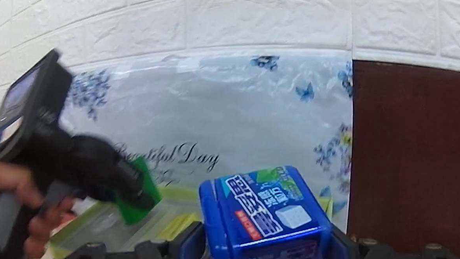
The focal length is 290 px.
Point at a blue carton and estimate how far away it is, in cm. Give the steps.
Pixel: (266, 225)
Endpoints: (208, 246), (326, 217)
Size in pixels = √((326 - 208)² + (246 - 217)²) = 122 px
True size ≈ 5.0 cm
Depth = focal length × true size / size in pixels = 290 × 5.0 / 122 = 11.9 cm
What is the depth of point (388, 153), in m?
0.293
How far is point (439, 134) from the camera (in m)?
0.272
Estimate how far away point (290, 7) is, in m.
0.298
